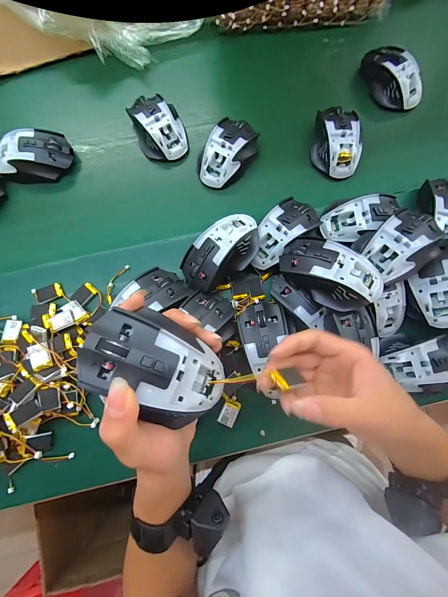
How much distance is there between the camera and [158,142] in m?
0.401

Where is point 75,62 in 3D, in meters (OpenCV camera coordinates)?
(-0.265, -0.421, 0.475)

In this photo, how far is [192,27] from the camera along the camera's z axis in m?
0.459

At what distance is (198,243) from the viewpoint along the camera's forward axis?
0.341 meters

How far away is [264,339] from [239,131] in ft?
1.016

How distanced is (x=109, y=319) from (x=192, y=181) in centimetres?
31.7

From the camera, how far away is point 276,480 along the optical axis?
12.98 inches

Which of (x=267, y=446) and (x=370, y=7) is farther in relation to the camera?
(x=370, y=7)

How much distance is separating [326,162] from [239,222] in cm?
18.5

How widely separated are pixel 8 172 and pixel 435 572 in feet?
2.132

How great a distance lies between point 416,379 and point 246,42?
627 mm

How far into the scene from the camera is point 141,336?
192 millimetres

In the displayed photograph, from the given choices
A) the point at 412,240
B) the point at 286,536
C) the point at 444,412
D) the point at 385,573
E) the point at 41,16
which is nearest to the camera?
the point at 385,573

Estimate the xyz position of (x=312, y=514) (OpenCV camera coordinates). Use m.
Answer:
(0.092, 0.224, 0.277)

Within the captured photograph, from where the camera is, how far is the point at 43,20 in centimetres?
40.4

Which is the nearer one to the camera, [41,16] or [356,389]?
[356,389]

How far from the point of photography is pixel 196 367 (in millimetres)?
204

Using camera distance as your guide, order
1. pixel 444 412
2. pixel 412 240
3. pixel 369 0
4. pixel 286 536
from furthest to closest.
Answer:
pixel 444 412
pixel 369 0
pixel 412 240
pixel 286 536

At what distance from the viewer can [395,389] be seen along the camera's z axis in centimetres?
22.7

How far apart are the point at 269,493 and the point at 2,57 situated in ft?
2.580

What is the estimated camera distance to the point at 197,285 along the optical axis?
345mm

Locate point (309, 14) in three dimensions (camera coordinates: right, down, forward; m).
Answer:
(0.148, -0.488, 0.458)

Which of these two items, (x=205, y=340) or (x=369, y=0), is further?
(x=369, y=0)
